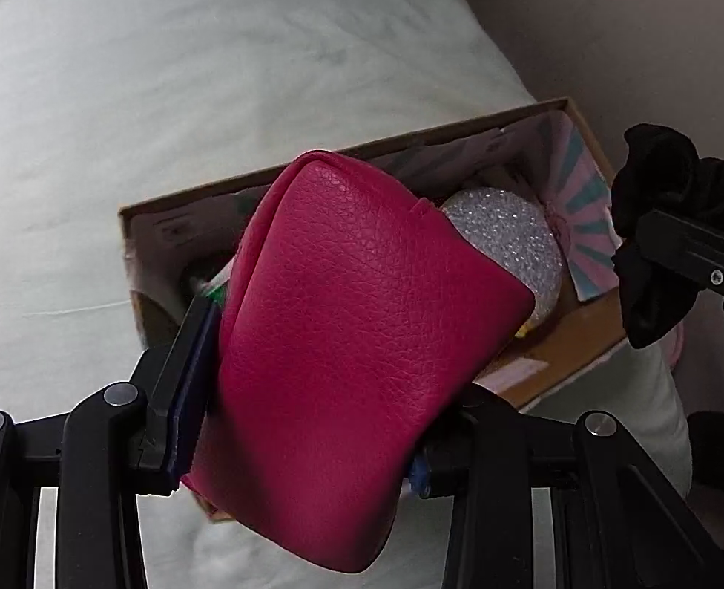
Depth estimate for the point at column 248, row 73, please. No need to be exact.
Answer: Approximately 34 centimeters.
Range to the magenta leather pouch at column 355, row 356? No need to be exact.
Answer: Approximately 8 centimeters.
Answer this for the image: the point at column 307, row 284 closer to the camera than the open cardboard box at column 176, row 215? Write 1 for yes and 0 for no.
Answer: 1
What's the depth to the point at column 172, row 275? No need to be exact.
Answer: Approximately 25 centimeters.
